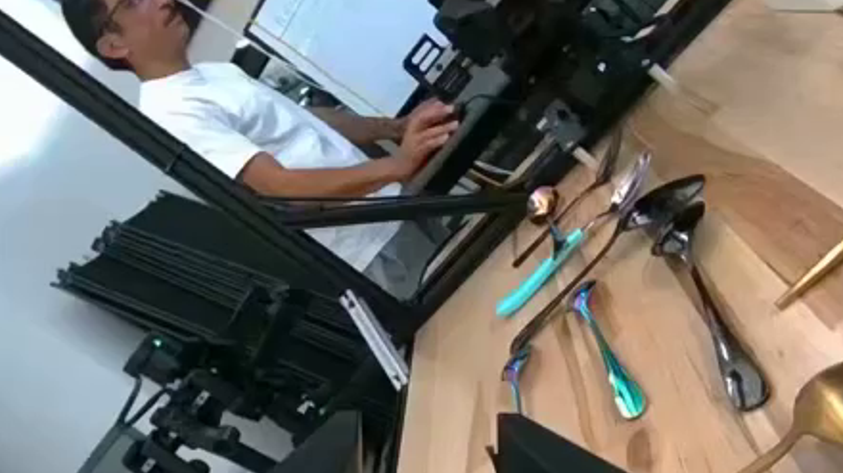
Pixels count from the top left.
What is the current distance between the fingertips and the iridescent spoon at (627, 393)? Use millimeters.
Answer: 302
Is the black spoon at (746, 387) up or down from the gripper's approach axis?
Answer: down
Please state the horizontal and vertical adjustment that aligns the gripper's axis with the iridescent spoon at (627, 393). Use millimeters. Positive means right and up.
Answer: (+140, -114)
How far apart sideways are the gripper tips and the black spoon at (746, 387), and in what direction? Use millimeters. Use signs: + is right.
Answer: +169
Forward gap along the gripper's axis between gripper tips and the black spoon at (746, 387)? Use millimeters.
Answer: 177
